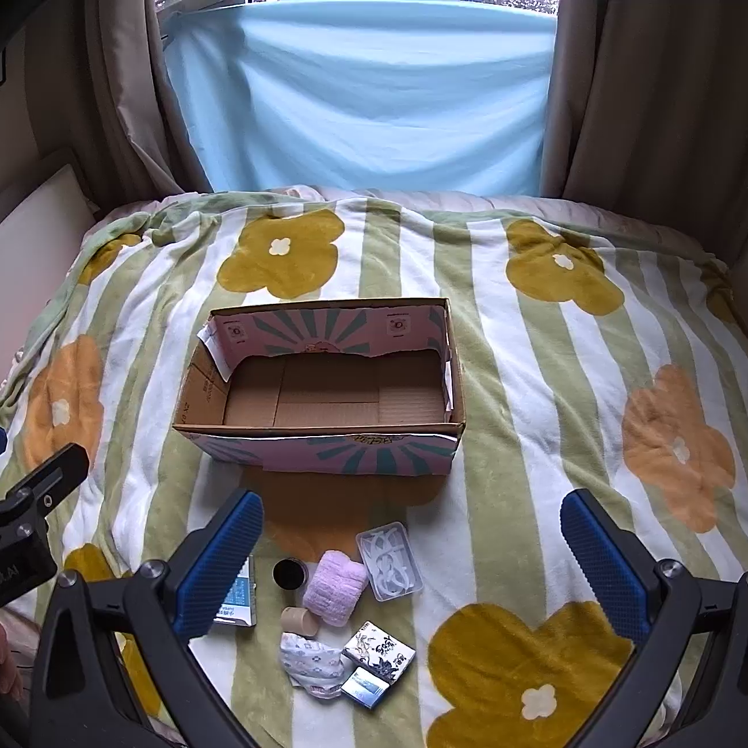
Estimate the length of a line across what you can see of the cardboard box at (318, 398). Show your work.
Actual size ≈ 18.4 cm
Opposite edges: (318, 300), (318, 472)
Apparent size = 472 − 300 = 172 px
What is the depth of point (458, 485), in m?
0.354
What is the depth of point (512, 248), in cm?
56.9
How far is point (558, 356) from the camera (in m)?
0.447
